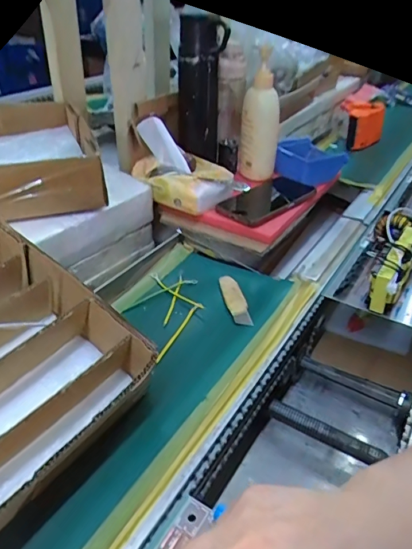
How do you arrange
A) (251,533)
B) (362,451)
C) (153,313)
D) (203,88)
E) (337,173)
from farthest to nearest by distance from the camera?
(337,173), (203,88), (153,313), (362,451), (251,533)

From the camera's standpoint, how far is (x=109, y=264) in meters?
0.65

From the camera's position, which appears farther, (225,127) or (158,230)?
(225,127)

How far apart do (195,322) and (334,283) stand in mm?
193

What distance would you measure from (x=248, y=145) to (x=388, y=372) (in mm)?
421

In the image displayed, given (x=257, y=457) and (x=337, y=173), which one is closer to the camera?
(x=257, y=457)

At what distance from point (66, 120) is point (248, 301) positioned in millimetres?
447

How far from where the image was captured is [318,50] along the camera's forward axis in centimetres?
105.6

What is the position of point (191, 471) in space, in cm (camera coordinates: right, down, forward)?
(-1.1, 15.2, 34.0)

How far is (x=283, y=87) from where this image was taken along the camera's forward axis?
105.4cm

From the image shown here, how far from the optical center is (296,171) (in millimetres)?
736

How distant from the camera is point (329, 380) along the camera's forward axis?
21.26 inches

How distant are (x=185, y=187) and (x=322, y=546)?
509 millimetres

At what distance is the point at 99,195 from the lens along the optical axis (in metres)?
0.56

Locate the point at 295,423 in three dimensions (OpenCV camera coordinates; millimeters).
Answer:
(97, 161, 473)

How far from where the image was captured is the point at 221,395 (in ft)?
1.26

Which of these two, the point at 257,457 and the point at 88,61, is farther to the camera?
the point at 88,61

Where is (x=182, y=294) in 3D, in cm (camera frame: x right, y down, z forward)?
(-2.8, 2.4, 52.3)

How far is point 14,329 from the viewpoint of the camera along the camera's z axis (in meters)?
0.35

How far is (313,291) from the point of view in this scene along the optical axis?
0.53m

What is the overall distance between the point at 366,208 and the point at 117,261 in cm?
43.3

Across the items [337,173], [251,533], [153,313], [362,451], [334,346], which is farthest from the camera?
[337,173]

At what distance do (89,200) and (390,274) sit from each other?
375mm
